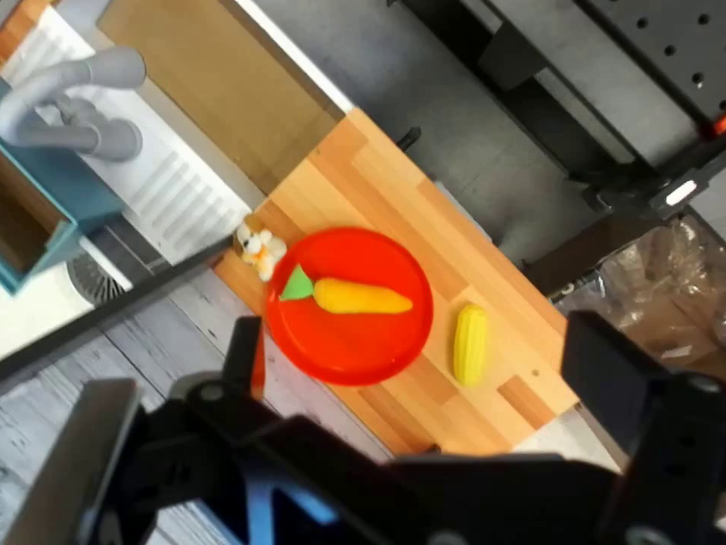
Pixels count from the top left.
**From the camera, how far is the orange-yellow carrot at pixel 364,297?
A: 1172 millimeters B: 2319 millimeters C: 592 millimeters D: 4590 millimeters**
C

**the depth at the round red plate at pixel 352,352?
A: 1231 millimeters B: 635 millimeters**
B

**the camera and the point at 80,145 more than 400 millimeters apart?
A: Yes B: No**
A

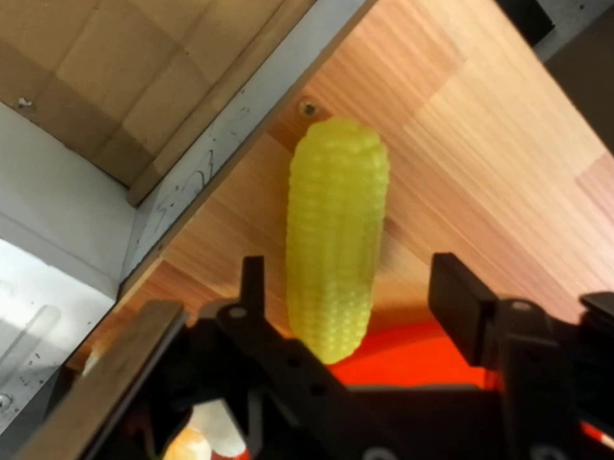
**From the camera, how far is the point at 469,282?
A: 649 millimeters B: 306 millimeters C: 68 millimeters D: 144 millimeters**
D

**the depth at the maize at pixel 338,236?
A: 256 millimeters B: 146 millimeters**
B

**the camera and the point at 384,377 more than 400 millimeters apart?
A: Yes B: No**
B

